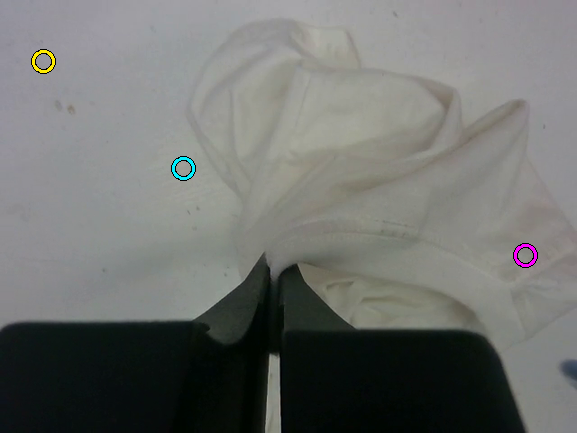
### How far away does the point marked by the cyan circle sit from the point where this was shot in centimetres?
Looks like 28.4 cm.

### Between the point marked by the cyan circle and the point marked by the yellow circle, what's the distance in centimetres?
Just about 14.0 cm.

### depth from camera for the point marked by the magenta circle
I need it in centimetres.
I'd say 24.3 cm.

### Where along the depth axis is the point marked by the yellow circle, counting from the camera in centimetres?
27.7 cm.

